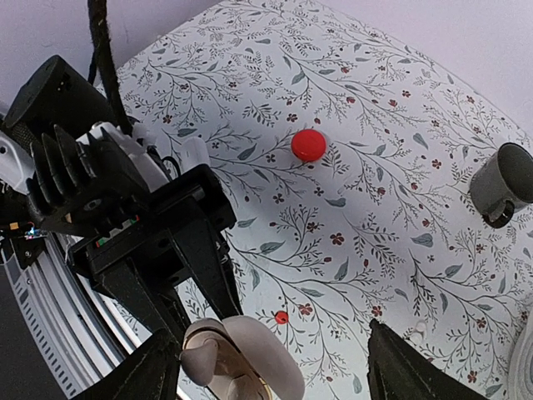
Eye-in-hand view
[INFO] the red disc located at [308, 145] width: 1.9 inches
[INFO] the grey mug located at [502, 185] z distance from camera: 10.7 inches
